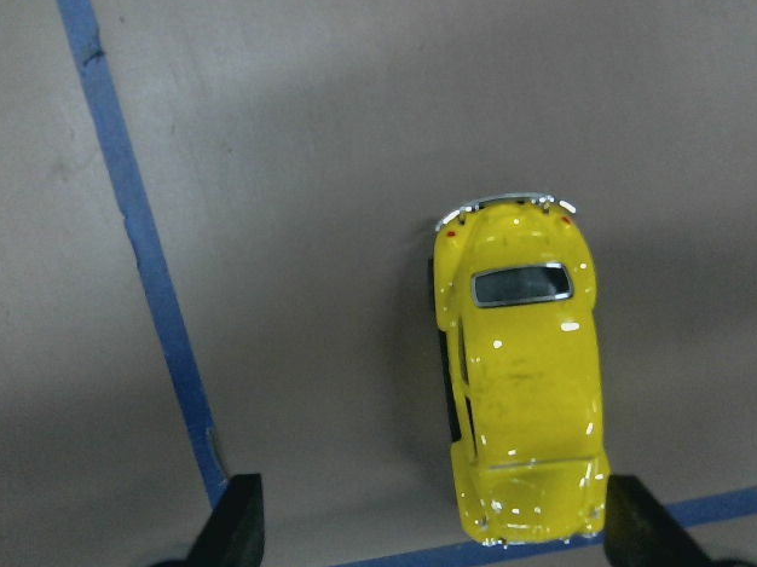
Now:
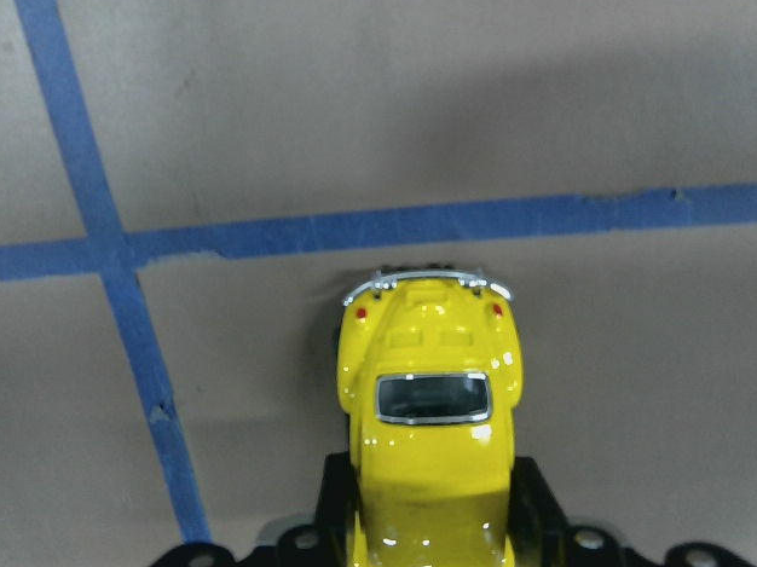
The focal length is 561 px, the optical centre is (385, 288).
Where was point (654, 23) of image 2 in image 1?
out of view
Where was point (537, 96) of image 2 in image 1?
out of view
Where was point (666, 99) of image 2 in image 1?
out of view
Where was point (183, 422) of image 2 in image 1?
[110, 71]
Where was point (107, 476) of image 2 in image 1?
[42, 157]
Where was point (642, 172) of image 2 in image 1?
out of view
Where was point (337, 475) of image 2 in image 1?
moved
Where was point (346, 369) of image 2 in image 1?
moved
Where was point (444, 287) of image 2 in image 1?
moved
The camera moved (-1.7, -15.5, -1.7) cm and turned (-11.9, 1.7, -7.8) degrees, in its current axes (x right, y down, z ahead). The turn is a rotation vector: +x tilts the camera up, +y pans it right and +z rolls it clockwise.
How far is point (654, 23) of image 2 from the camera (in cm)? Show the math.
Match in image 1: out of view, so can't triangulate
Estimated depth ≈ 12.3 cm
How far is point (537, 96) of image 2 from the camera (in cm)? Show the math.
Match in image 1: out of view, so can't triangulate
Estimated depth ≈ 13.0 cm
